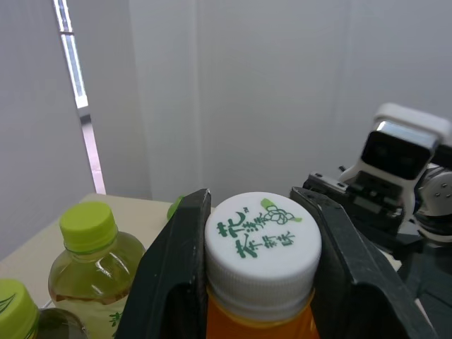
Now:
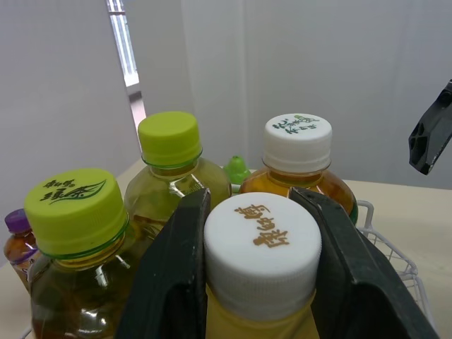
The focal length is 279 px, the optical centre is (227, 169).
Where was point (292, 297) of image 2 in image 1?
on the gripper
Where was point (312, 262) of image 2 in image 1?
on the gripper
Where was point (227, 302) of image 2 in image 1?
on the gripper
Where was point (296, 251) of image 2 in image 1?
on the gripper
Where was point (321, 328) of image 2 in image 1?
on the gripper
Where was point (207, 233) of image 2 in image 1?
on the gripper
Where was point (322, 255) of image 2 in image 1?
on the gripper
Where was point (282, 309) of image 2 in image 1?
on the gripper
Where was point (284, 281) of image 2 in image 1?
on the gripper
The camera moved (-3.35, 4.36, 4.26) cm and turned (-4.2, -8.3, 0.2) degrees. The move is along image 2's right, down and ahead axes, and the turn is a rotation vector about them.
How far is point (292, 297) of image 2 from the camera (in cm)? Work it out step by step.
Match in image 1: it moves with the camera, so can't triangulate
Estimated depth ≈ 6.5 cm
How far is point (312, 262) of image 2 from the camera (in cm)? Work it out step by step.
Match in image 1: it moves with the camera, so can't triangulate
Estimated depth ≈ 6.4 cm
